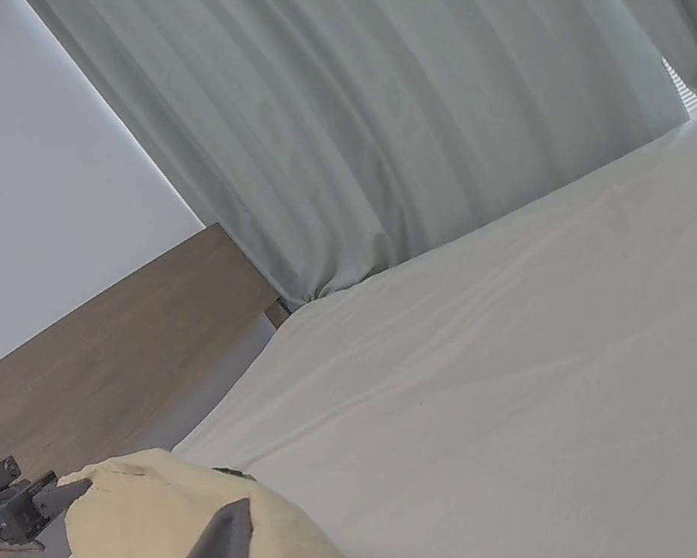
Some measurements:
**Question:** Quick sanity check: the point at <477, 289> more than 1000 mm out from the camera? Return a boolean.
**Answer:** false

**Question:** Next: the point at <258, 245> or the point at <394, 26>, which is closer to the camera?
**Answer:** The point at <394, 26>.

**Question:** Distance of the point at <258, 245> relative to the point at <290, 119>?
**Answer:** 498 mm or so.

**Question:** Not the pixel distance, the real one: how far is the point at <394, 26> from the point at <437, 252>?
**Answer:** Roughly 629 mm.

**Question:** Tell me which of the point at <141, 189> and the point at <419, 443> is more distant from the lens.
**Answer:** The point at <141, 189> is deeper.

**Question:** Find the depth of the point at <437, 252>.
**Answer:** The camera is 1160 mm from the point at <437, 252>.

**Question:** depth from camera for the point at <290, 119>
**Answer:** I'd estimate 1200 mm.

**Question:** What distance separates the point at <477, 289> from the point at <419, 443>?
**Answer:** 390 mm

